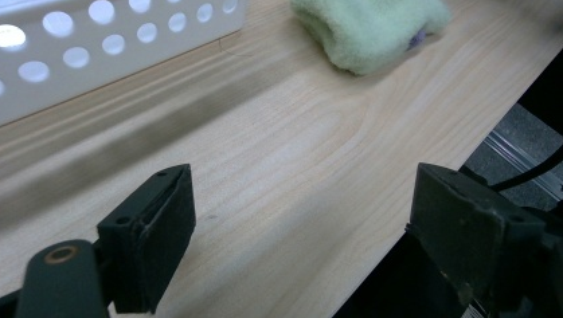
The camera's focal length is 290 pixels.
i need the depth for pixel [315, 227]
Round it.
About 12 cm from the camera.
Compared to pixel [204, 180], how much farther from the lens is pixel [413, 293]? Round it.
Pixel [413, 293] is 7 cm farther back.
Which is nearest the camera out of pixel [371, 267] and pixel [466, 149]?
Pixel [371, 267].
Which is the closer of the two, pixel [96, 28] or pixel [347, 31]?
It's pixel [96, 28].
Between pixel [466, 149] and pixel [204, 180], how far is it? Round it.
Approximately 14 cm.
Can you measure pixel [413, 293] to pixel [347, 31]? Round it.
About 17 cm.
